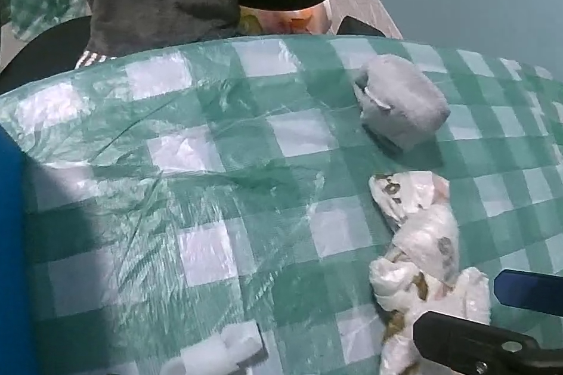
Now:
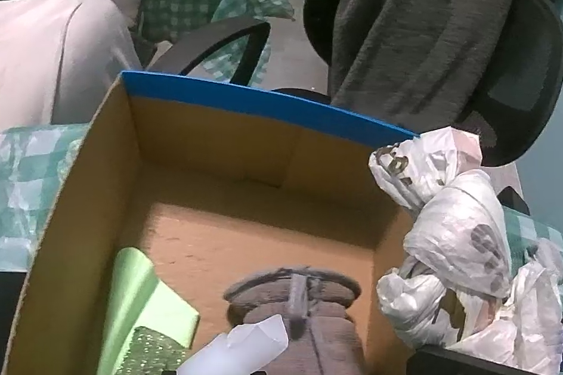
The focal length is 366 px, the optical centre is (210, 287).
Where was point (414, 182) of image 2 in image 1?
moved
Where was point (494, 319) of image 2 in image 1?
moved
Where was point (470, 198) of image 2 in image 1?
moved
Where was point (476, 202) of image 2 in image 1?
moved
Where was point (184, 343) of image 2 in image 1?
out of view
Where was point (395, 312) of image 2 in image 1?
moved
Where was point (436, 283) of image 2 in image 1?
moved
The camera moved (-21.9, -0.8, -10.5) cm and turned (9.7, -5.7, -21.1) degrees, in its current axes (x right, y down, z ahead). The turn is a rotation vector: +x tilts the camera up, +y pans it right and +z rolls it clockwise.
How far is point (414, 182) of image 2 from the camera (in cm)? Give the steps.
Match in image 1: it moved, so can't triangulate
Estimated depth ≈ 11.6 cm
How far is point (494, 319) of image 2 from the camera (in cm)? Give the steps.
Match in image 1: it moved, so can't triangulate
Estimated depth ≈ 9.3 cm
